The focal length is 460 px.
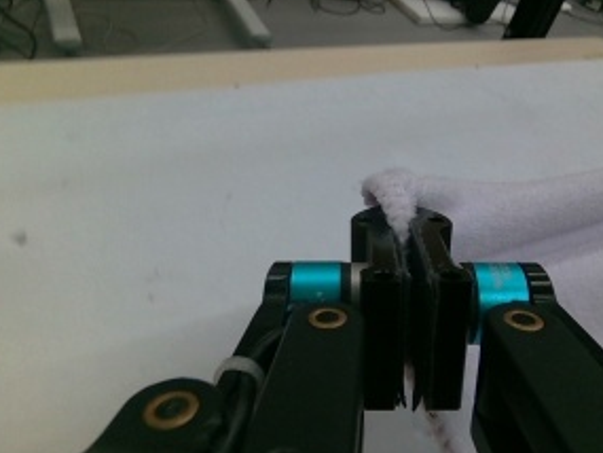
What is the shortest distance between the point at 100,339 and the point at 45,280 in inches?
1.33

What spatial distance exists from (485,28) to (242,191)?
2234 mm

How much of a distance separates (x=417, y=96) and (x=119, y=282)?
227 millimetres

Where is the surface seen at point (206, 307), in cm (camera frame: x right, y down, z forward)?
(-3.6, 3.1, 18.0)

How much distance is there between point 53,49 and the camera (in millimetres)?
1409

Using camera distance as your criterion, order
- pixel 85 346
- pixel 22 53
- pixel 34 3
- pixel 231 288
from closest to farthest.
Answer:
1. pixel 85 346
2. pixel 231 288
3. pixel 22 53
4. pixel 34 3

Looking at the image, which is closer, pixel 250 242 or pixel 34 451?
pixel 34 451

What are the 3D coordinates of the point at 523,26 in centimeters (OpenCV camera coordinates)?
(59.7, -53.9, 117.0)

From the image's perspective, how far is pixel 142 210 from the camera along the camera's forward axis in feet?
0.683

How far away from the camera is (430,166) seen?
0.854ft

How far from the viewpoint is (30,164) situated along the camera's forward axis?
0.716ft

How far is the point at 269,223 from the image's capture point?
21.3 cm

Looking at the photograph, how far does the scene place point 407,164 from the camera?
25.8cm

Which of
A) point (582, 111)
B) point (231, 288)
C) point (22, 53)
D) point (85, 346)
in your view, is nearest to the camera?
point (85, 346)

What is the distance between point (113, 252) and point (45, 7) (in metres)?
1.634

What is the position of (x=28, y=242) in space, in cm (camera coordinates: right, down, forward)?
(-10.5, 0.6, 19.0)

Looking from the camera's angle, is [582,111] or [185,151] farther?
[582,111]

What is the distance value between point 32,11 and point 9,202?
164.0cm

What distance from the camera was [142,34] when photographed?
1564 mm

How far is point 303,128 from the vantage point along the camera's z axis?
266 mm

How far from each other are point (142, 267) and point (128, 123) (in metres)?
0.094

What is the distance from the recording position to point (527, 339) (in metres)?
0.063
